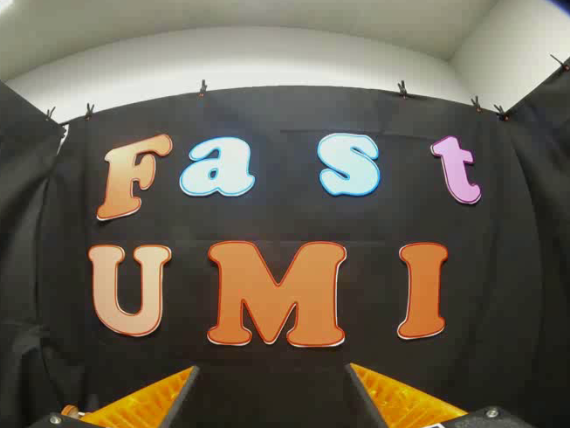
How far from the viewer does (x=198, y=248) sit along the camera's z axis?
754 millimetres

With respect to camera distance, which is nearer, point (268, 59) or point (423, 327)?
point (423, 327)

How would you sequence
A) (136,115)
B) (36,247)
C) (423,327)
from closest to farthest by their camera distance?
(423,327) < (36,247) < (136,115)

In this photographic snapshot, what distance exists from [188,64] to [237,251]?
3.462ft

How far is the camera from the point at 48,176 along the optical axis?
85.4 cm

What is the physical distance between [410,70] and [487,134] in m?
0.525

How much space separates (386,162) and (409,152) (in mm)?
103

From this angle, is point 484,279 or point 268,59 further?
point 268,59

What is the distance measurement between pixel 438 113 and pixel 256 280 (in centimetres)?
92.5

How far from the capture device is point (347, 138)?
85.2 cm

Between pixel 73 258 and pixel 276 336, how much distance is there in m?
0.735

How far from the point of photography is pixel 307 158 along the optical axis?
0.833m

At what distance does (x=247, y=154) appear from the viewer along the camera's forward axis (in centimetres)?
84.5

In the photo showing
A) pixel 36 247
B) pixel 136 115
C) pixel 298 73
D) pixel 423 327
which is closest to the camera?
pixel 423 327

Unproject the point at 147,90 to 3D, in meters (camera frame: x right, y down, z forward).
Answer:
(-0.590, -0.656, 1.062)

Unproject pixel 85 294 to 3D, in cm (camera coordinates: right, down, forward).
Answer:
(-65.4, 27.8, 73.3)

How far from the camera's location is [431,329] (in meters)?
0.657

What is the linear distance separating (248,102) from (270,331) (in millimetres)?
834

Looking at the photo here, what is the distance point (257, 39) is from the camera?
3.885ft

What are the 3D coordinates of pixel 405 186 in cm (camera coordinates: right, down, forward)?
(35.5, -10.2, 79.6)

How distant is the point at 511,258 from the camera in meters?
0.706

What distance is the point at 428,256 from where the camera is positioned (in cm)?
72.3

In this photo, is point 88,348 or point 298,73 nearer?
point 88,348
